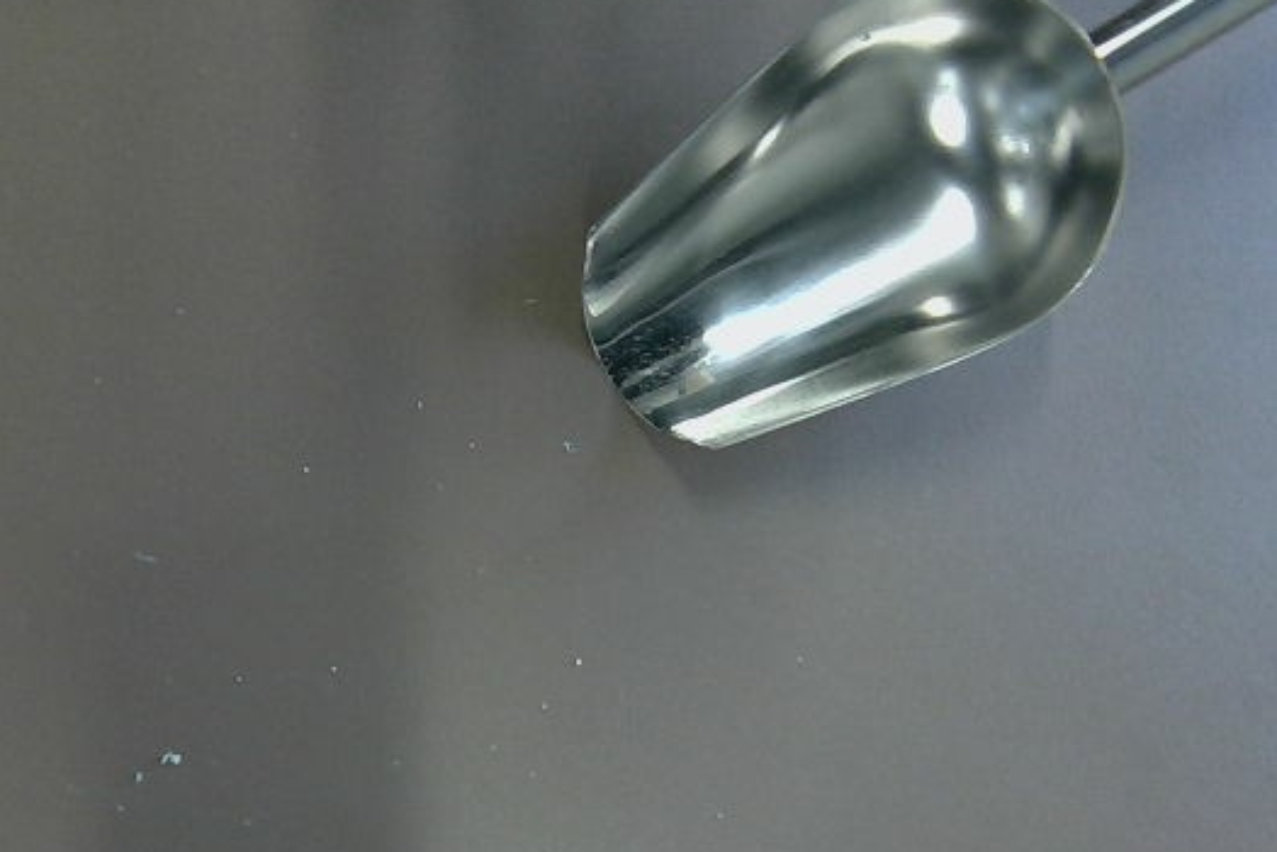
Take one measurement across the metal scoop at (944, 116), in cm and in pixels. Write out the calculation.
Physical span ≈ 9.4 cm
Edge pixels: (851, 3), (1079, 279)
Span in the image = sqrt((1079 - 851)^2 + (279 - 3)^2) = 358 px
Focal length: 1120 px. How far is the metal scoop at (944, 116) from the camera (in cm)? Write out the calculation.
Distance from the camera = focal length * physical span / span in the image = 1120 * 9.4 / 358 = 29.4 cm
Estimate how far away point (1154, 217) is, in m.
0.34
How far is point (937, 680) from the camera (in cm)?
33.3
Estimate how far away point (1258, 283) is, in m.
0.34
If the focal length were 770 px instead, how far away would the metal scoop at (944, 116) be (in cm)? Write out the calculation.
Distance from the camera = focal length * physical span / span in the image = 770 * 9.4 / 358 = 20.2 cm
